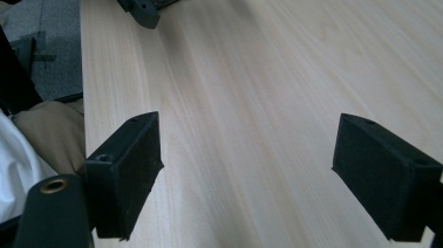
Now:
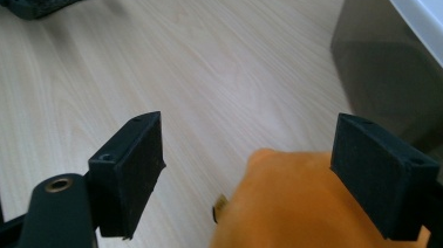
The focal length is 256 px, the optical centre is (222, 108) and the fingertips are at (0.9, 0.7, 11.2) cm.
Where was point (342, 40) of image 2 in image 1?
out of view
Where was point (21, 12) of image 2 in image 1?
[145, 22]
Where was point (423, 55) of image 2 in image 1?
out of view
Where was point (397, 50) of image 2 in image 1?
out of view
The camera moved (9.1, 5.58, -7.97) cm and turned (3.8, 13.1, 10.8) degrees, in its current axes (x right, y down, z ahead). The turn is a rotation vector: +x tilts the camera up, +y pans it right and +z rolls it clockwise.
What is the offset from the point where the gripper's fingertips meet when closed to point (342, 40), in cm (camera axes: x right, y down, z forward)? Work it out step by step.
Same point in image 1: out of view, so can't triangulate
Depth by eye ≈ 29.0 cm
Right of the camera = (x − centre x) × depth ÷ focal length = (342 − 222) × 29.0 ÷ 256 = 13.6 cm
Down from the camera = (y − centre y) × depth ÷ focal length = (40 − 108) × 29.0 ÷ 256 = -7.7 cm
Offset = (right, down, depth) − fingertips = (13.6, -7.7, 29.0) − (0.9, 0.7, 11.2) = (12.7, -8.4, 17.8) cm
Is that point where the fingertips would close? no
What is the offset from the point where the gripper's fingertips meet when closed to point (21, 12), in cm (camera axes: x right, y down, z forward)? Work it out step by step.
Same point in image 1: (145, 22)
Lens distortion: small
Without the rotation = (145, 22) rotated by (-3.8, -13.1, -10.8) degrees = (62, 55)
Parallax in y = 55 − 12 = 43 px
Pixels from centre = 55 − 108 = -53 px
Depth = (focal length × move down − pixels from centre × move ahead) ÷ parallax = (256 × 5.58 − (-53) × (-7.97)) ÷ 43 = (1428.48 − 422.41) ÷ 43 = 1006.07 ÷ 43 = 23.4 cm
Right of the camera ≈ -18.6 cm
Down from the camera ≈ -9.0 cm
Offset = (right, down, depth) − fingertips = (-18.6, -9.0, 23.4) − (0.9, 0.7, 11.2) = (-19.5, -9.7, 12.2) cm
Is that point where the fingertips would close? no
